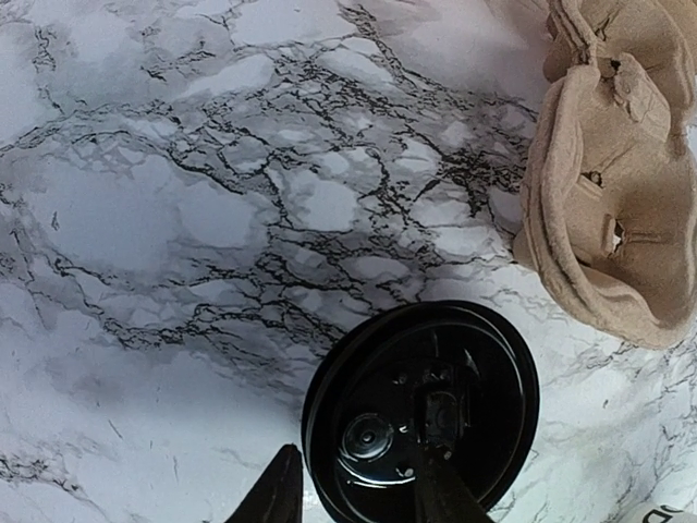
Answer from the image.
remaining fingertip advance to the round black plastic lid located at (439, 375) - 3.4 cm.
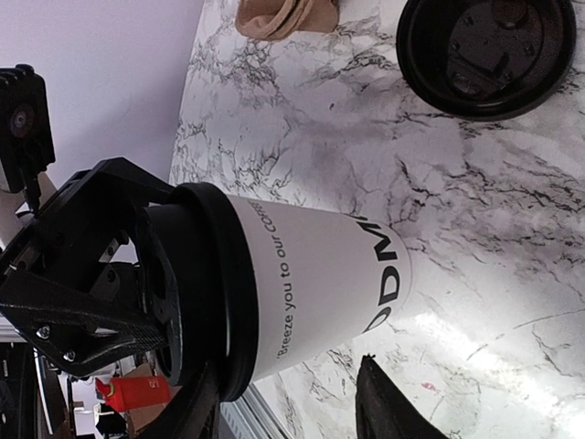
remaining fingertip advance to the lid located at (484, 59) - 7.4 cm.
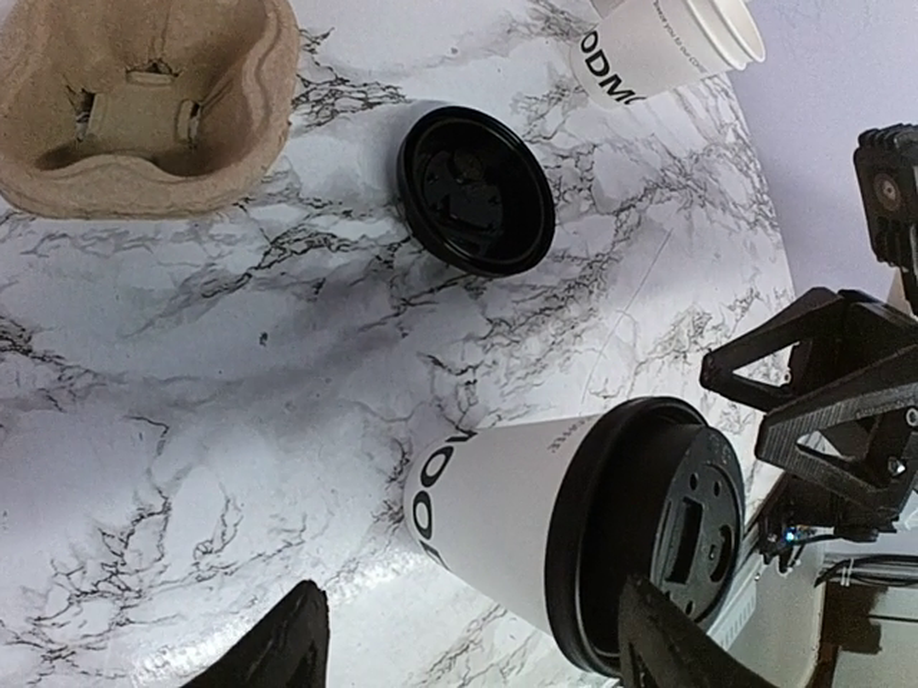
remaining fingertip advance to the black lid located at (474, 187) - 19.6 cm.
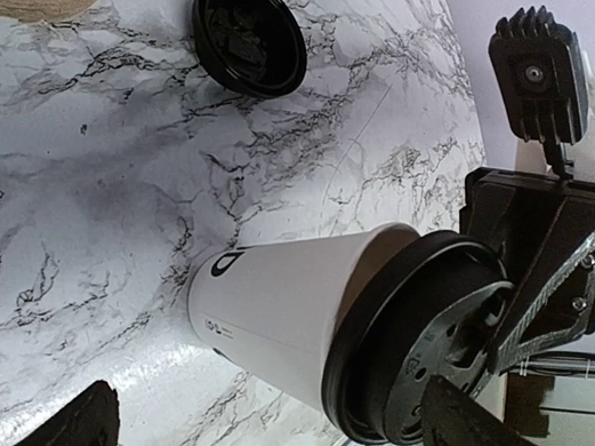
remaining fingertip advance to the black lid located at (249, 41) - 20.7 cm.
